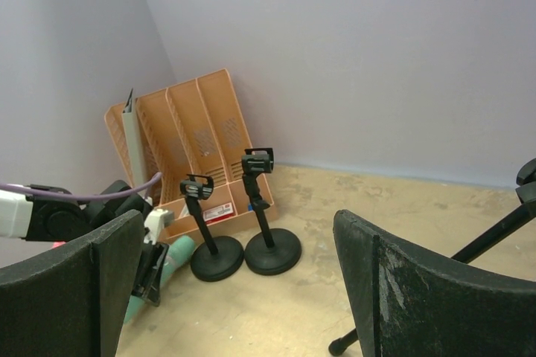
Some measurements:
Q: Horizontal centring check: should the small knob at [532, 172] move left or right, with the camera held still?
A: left
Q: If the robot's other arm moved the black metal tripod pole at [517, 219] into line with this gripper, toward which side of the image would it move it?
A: left
